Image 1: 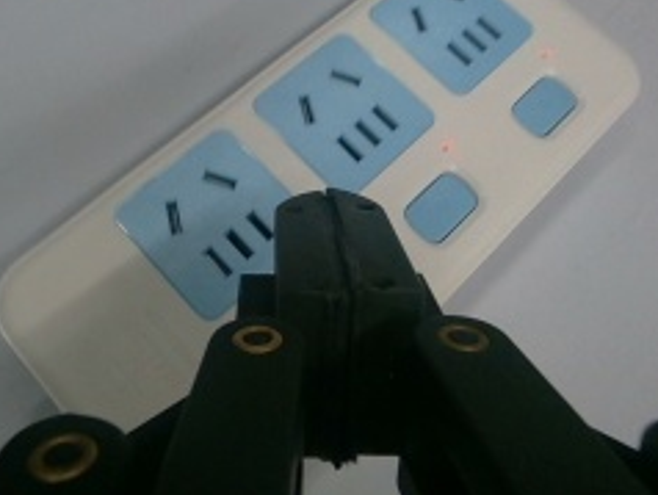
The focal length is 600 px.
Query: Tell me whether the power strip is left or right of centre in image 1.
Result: Right
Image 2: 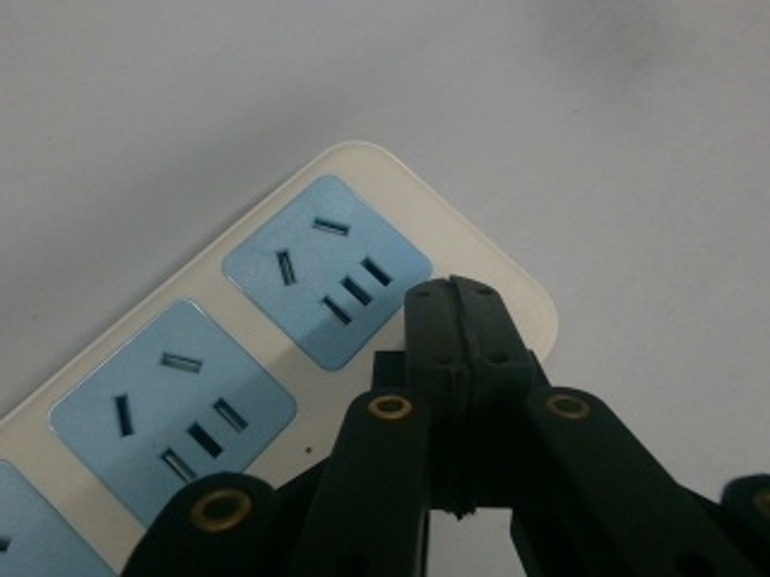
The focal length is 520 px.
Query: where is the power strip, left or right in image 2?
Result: Left
